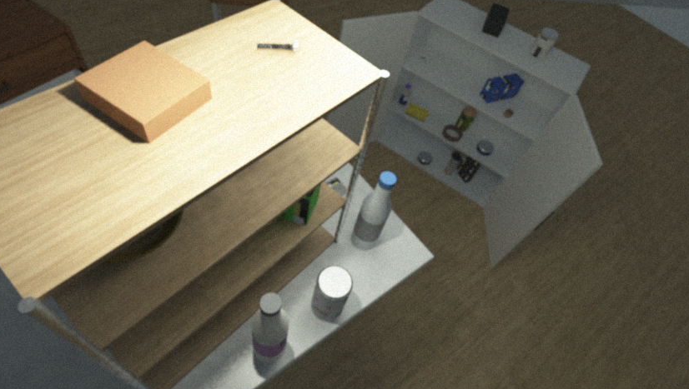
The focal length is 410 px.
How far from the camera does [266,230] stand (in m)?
0.719

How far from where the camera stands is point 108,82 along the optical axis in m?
0.414

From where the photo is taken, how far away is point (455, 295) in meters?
1.919

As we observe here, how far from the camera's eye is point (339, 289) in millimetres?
717

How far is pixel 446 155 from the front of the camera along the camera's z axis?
7.953 feet

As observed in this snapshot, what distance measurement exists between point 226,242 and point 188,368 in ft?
1.070

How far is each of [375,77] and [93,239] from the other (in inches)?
14.50

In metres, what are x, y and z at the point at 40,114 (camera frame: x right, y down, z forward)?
(-0.308, -0.081, 0.412)

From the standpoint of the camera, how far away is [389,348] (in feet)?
5.666

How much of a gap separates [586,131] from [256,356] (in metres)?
1.373

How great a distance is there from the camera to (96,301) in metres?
0.462

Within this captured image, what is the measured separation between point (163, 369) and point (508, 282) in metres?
1.722

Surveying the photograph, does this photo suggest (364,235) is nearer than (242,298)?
No

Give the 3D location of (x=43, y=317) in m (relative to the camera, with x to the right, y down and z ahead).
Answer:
(-0.239, 0.098, 0.323)

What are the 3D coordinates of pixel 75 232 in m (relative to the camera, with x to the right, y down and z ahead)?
(-0.230, 0.033, 0.347)

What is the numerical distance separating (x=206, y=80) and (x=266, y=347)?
43.3 centimetres

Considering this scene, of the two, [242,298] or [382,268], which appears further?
[382,268]

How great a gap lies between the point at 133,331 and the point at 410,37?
1669 mm

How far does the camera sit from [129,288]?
1.561ft

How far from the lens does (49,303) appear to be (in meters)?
0.743
